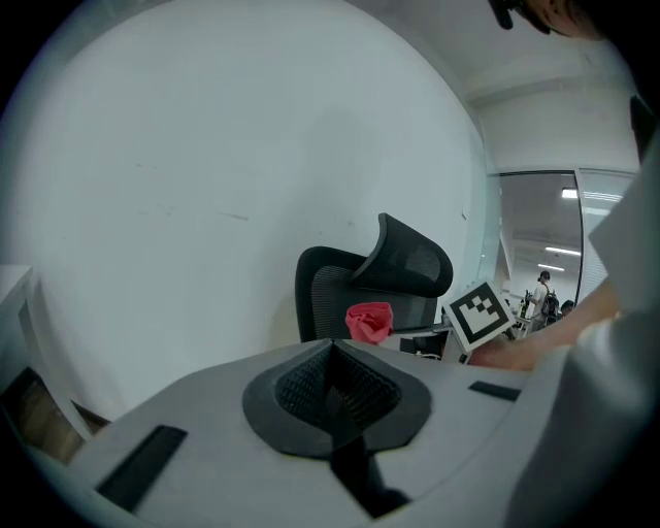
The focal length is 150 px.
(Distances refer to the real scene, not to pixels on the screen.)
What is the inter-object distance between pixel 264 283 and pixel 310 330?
15.1 cm

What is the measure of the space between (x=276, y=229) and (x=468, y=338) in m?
0.377

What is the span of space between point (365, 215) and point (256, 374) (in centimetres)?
44.6

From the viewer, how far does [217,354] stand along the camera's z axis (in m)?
0.290

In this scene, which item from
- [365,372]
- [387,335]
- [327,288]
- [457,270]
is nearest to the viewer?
[365,372]

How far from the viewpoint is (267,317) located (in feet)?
1.124

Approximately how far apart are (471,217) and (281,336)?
4.179 feet

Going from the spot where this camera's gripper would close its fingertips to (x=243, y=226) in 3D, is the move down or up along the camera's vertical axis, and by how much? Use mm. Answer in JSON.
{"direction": "up", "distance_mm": 132}

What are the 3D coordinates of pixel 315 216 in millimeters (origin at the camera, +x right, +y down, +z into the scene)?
(-40, -116, 372)

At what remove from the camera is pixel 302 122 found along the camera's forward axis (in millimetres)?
319

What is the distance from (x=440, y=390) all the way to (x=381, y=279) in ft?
0.954

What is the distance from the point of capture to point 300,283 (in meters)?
0.267

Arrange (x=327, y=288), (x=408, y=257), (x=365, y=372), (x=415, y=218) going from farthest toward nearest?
(x=415, y=218) > (x=408, y=257) > (x=327, y=288) > (x=365, y=372)

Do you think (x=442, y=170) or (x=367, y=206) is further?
(x=442, y=170)

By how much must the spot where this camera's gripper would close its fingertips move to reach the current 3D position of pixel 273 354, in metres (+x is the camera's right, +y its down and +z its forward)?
(-0.043, 0.001, -0.028)

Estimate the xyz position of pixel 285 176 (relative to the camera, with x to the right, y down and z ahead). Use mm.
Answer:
(-108, -202, 328)

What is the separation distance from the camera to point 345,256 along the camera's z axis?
0.350 meters

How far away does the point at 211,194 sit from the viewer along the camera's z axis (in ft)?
0.863

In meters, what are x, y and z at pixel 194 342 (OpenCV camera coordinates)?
(-0.317, 0.185, 0.266)

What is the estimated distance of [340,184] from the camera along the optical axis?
0.392 metres

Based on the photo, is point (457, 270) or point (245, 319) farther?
point (457, 270)

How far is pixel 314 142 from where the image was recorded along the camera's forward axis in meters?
0.343

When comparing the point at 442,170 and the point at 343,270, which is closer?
the point at 343,270

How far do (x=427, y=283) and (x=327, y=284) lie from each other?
30.0 cm

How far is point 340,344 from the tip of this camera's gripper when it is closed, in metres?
0.013

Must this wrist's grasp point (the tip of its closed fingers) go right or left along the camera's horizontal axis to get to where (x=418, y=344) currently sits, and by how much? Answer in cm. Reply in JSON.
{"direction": "right", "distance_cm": 10.9}

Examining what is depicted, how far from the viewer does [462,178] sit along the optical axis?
732 mm
